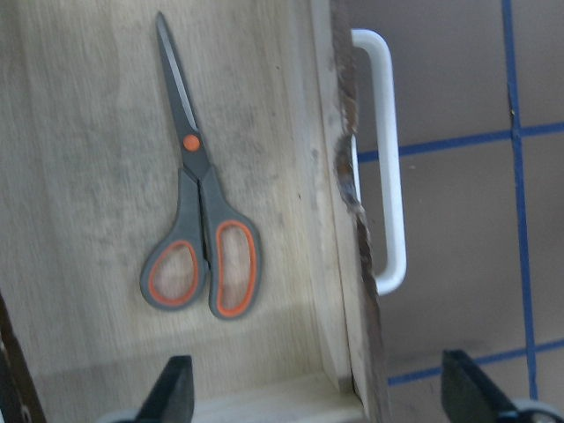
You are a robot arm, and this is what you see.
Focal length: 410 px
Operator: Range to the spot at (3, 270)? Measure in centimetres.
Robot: 24.8 cm
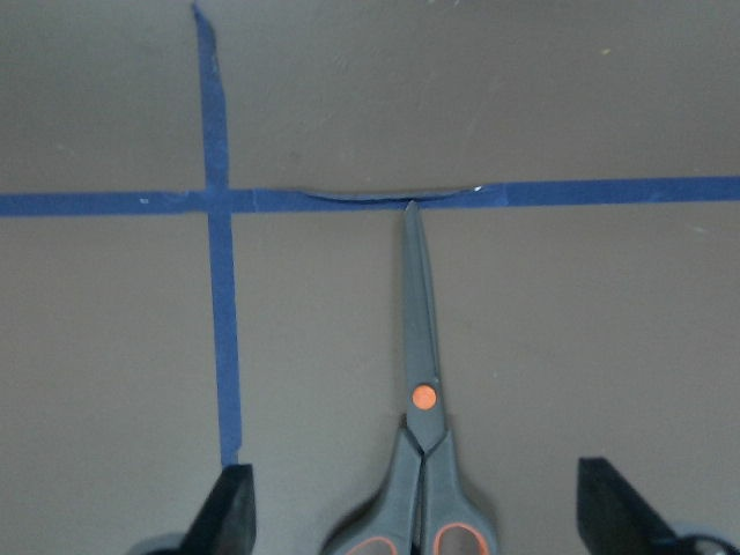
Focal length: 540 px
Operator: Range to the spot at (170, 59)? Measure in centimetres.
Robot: 21.9 cm
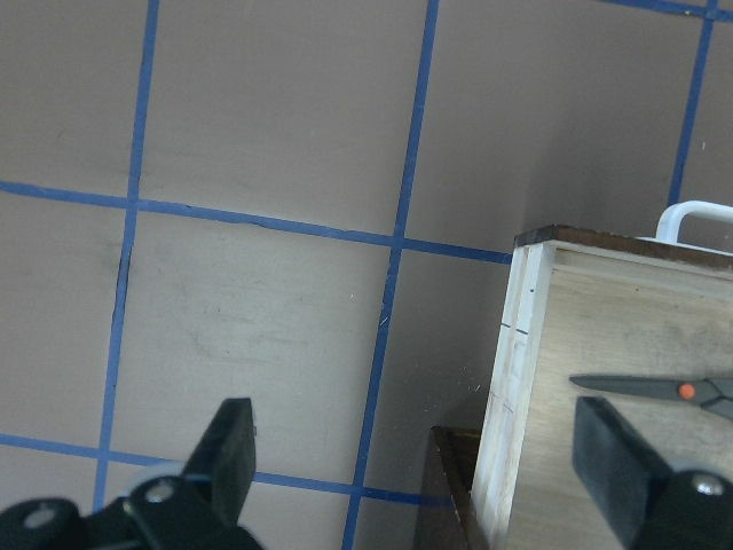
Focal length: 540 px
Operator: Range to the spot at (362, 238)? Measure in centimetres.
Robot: 48.4 cm
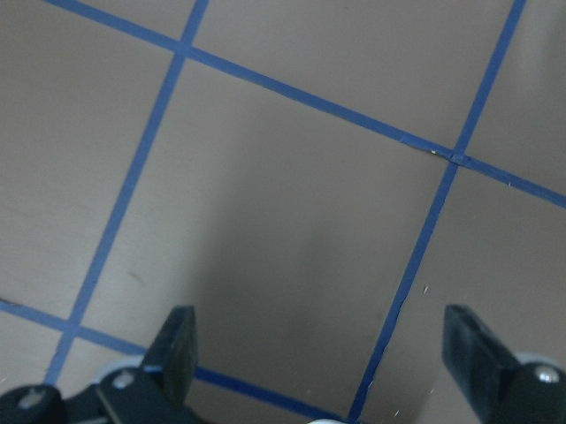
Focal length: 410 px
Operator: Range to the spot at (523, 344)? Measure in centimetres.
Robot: 36.1 cm
